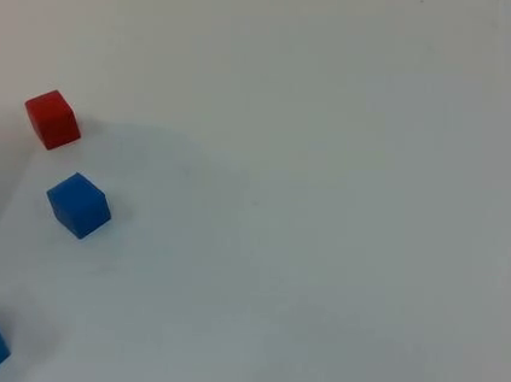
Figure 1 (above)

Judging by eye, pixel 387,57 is 663 mm from the camera.
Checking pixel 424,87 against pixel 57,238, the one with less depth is pixel 57,238.
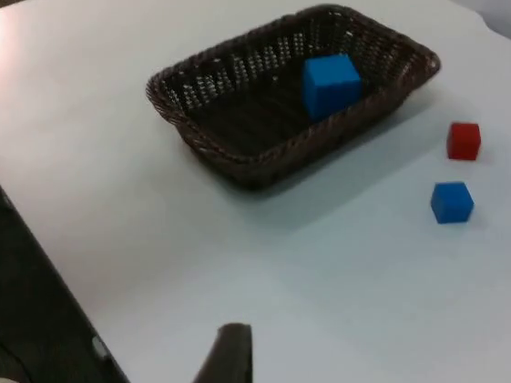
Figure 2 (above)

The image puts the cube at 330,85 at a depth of 601 mm.
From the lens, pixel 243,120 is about 648 mm away.
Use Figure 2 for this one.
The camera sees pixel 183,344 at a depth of 448 mm.
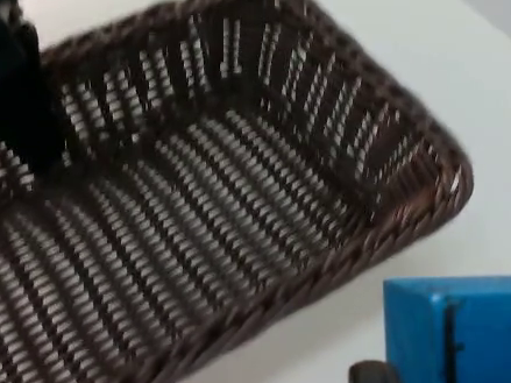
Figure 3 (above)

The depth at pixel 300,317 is 503 mm.
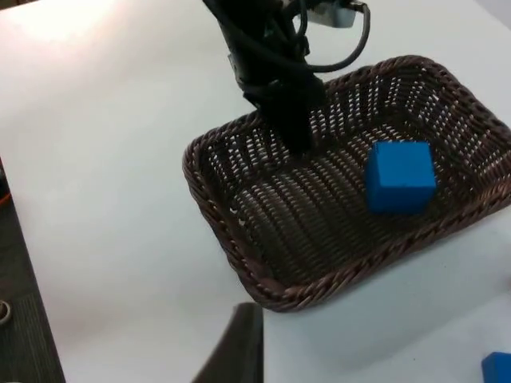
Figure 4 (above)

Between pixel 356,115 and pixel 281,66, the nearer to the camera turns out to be pixel 281,66.
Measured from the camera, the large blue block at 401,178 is 466 mm away.
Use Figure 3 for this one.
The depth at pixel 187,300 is 478 mm.
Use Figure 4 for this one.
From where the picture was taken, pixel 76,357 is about 430 mm away.
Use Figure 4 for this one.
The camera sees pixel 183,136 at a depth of 577 mm.
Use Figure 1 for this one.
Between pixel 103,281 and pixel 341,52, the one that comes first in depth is pixel 103,281.
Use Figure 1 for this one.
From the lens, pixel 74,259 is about 501 mm away.
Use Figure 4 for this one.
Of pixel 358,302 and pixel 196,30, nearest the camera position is pixel 358,302.
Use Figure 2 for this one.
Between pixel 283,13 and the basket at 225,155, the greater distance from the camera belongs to pixel 283,13.
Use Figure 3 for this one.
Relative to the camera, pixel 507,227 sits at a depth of 573 mm.
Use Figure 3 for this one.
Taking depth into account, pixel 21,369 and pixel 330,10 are 480 mm apart.
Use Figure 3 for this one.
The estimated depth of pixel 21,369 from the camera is 439 mm.
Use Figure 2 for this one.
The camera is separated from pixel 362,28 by 690 mm.
